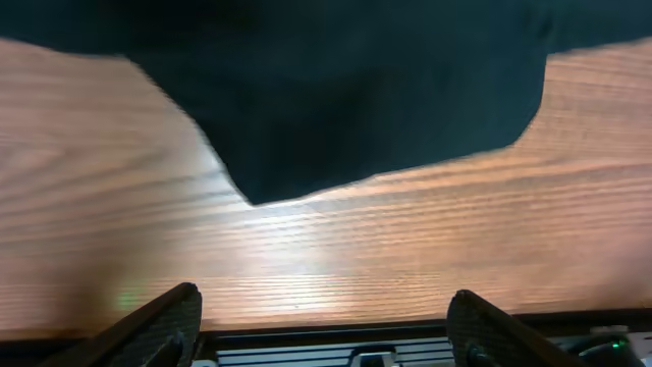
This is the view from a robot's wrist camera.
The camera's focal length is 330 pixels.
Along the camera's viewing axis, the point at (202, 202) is 21.2 cm out.
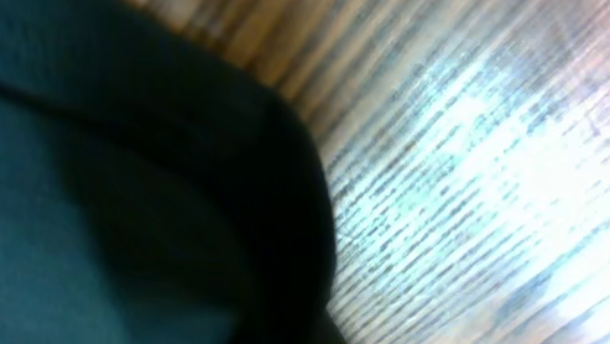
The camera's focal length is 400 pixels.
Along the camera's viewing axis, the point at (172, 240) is 8.5 cm out.
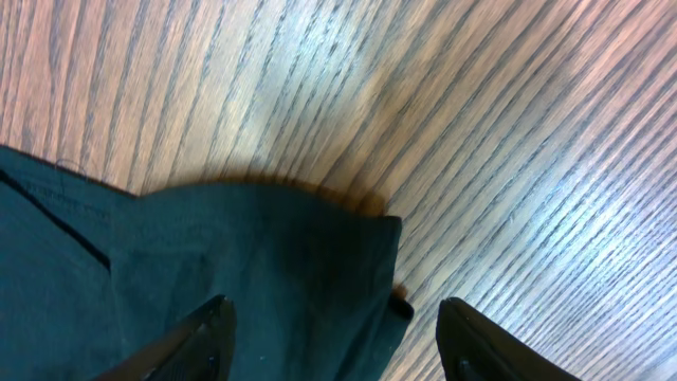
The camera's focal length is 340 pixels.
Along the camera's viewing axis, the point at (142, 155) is 14.4 cm out.
